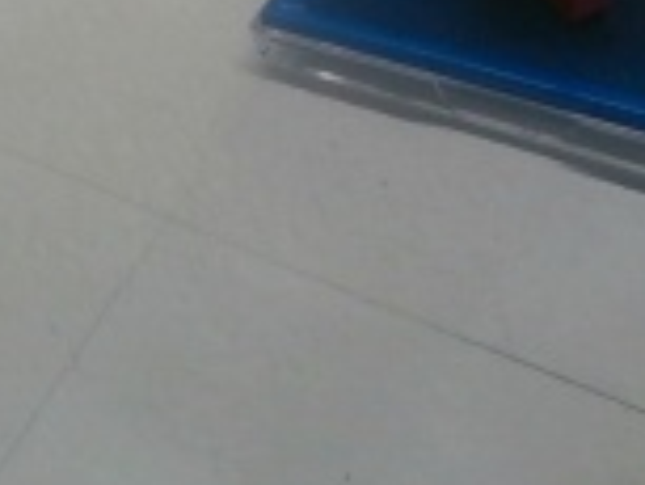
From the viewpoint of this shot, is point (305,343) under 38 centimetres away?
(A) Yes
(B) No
(A)
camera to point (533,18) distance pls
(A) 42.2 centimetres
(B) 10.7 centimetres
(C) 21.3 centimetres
(C)
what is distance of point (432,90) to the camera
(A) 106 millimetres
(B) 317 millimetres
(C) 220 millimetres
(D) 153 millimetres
(C)
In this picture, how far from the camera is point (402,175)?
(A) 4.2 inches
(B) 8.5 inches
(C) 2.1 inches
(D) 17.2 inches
(B)
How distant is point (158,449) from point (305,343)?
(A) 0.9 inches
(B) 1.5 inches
(B)
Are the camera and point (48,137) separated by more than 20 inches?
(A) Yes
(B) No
(B)
